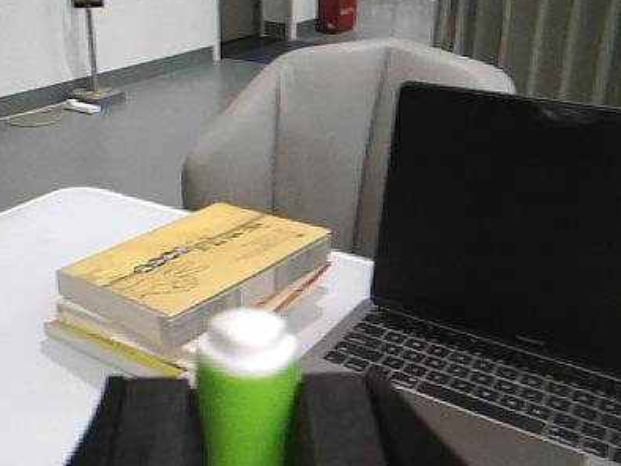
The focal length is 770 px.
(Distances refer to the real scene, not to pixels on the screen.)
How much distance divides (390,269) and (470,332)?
3.53 inches

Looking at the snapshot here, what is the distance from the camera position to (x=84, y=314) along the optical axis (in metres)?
0.65

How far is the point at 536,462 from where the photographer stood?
548 millimetres

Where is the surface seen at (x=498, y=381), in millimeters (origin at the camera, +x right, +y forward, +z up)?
(147, 632, -117)

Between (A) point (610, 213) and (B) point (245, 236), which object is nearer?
(A) point (610, 213)

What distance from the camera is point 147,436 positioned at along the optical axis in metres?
0.09

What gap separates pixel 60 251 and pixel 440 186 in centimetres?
41.8

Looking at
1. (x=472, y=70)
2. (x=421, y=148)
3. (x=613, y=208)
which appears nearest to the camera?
(x=613, y=208)

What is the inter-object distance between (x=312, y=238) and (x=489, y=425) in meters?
0.23

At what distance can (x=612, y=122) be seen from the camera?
61.4 cm

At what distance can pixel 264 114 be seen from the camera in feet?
3.74

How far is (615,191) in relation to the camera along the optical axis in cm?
62.5

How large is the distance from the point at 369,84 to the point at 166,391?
1067mm

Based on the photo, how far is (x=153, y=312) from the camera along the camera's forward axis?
1.946 ft

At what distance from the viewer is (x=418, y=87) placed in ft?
2.25

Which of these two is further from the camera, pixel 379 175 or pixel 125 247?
pixel 379 175

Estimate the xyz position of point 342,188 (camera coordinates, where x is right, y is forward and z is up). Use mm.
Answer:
(48, 1162, 67)

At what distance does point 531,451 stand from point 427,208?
0.747 feet

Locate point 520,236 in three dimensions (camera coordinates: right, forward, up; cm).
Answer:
(17.3, 66.6, -0.3)

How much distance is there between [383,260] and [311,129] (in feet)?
1.51

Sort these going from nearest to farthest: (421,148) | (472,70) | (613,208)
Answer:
1. (613,208)
2. (421,148)
3. (472,70)

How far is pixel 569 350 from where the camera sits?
26.30 inches
